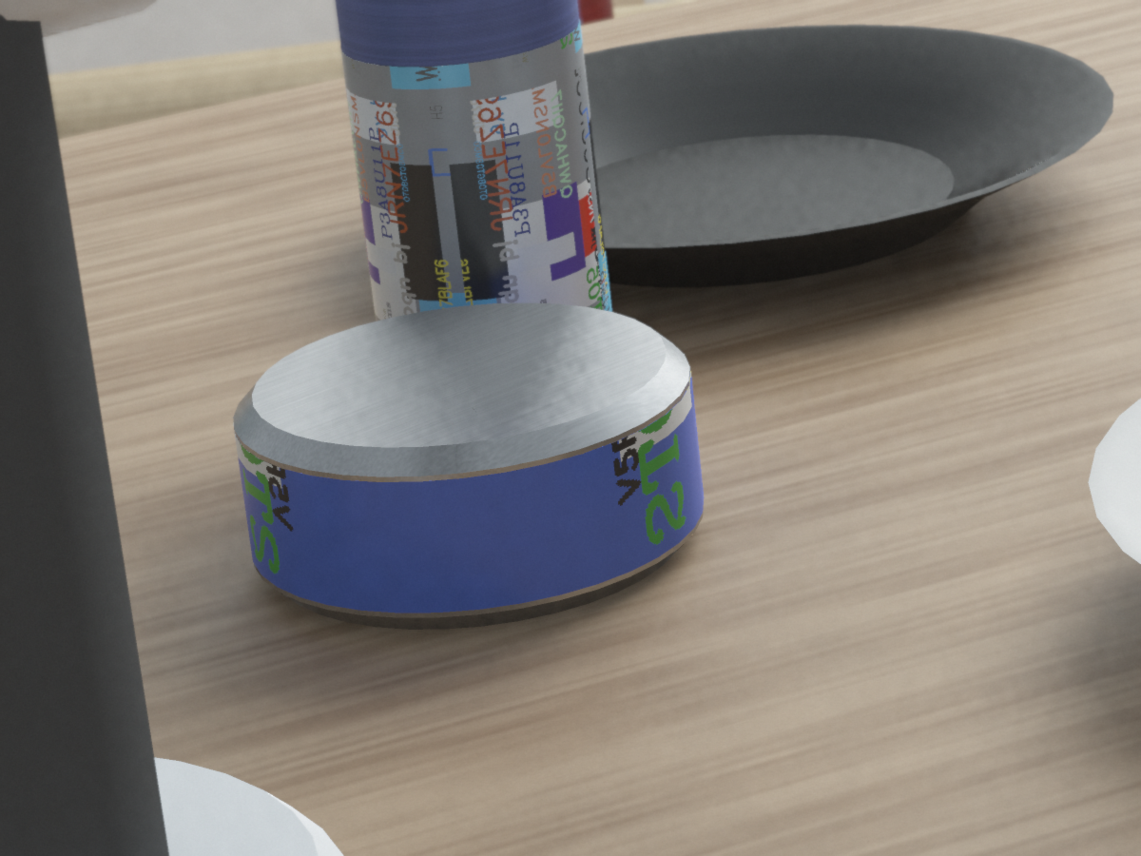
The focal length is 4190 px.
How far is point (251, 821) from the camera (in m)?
0.600
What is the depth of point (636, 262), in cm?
90.4
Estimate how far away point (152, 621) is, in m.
0.769
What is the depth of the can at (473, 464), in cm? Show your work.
Actual size ≈ 8.4 cm
Endpoints: (243, 498), (697, 433)
Size in the image = √((697 − 243)² + (498 − 433)²) = 459 px
Distance = focal length × actual size / size in the image = 4190 × 8.4 / 459 = 76.7 cm
